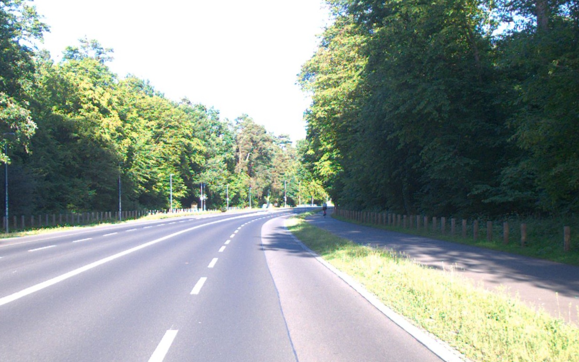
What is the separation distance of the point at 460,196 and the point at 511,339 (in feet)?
86.8

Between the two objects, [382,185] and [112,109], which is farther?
[112,109]

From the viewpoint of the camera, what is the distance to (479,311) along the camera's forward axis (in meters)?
9.74

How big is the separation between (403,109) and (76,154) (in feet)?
141

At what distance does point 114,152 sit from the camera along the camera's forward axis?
2748 inches

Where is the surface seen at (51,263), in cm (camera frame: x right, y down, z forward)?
(-582, 193, 1851)

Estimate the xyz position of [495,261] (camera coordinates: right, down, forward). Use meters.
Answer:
(5.12, 1.90, 19.23)

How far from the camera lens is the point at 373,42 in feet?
116

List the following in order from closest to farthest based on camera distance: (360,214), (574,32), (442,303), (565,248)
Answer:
(442,303), (565,248), (574,32), (360,214)

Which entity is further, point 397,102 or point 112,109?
point 112,109

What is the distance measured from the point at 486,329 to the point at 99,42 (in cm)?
7415

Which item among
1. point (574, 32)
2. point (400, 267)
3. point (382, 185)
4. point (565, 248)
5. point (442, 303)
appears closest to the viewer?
point (442, 303)

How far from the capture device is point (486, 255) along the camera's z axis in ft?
68.5

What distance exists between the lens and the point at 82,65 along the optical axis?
251 feet

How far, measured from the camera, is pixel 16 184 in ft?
159

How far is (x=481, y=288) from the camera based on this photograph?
42.2 feet

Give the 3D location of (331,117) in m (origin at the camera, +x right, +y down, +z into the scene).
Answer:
(3.30, -4.71, 60.36)

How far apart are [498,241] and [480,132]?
9.75 meters

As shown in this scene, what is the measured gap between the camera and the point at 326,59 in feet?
182

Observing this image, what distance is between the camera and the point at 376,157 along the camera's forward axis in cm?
4638

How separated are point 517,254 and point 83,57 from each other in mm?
65638

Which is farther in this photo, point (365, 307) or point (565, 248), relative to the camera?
point (565, 248)

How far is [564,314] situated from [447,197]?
2918 centimetres
